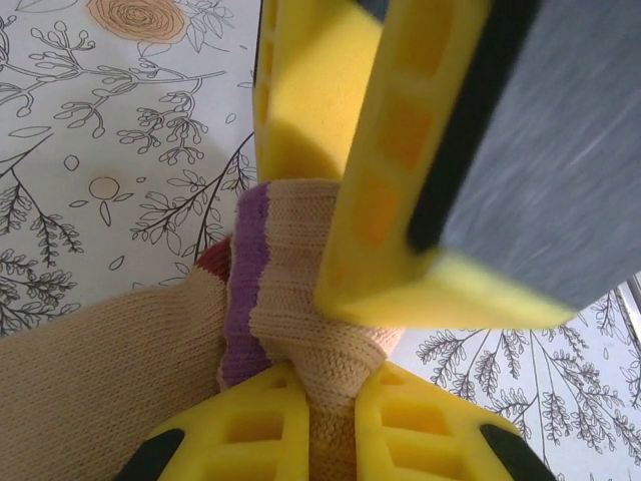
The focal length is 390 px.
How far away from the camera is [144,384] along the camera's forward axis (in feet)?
0.30

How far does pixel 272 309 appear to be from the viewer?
0.273 ft

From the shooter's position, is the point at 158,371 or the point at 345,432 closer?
the point at 345,432

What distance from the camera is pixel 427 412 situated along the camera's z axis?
71mm

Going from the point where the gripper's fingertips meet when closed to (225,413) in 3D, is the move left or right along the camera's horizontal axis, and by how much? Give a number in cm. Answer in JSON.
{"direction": "left", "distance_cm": 2.0}

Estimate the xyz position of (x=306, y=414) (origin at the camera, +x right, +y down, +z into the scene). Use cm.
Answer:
(-0.3, 3.2, 7.1)

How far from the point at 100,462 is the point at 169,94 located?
13.1cm

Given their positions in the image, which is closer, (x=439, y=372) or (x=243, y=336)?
(x=243, y=336)

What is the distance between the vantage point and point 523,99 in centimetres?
3.4

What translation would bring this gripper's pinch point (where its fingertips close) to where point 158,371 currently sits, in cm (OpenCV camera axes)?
(-4.2, -0.2, 0.1)

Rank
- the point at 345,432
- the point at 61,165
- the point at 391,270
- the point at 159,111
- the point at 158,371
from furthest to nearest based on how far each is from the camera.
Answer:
the point at 159,111 → the point at 61,165 → the point at 158,371 → the point at 345,432 → the point at 391,270

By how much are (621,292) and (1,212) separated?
0.27 metres

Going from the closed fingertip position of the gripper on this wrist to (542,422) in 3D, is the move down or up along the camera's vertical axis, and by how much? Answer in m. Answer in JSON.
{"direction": "down", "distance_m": 0.033}

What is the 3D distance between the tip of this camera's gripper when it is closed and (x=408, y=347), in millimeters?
54

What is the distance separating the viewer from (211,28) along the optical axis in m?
0.19

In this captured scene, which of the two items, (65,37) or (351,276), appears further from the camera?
(65,37)

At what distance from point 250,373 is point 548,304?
0.06m

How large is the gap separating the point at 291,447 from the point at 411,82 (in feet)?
0.18

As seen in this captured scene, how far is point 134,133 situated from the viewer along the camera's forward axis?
14.2cm

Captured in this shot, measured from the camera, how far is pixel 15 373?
0.278 feet

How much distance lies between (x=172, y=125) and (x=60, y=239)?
6.0 cm

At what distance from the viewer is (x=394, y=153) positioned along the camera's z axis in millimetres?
49

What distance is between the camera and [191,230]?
0.13 metres

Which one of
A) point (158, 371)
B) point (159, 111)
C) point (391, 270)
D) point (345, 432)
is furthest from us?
point (159, 111)

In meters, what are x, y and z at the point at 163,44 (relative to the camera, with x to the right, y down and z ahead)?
(-0.070, -0.086, 0.170)

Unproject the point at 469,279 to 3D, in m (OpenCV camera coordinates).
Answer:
(0.017, 0.004, 0.045)

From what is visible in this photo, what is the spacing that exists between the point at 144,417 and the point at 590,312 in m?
0.19
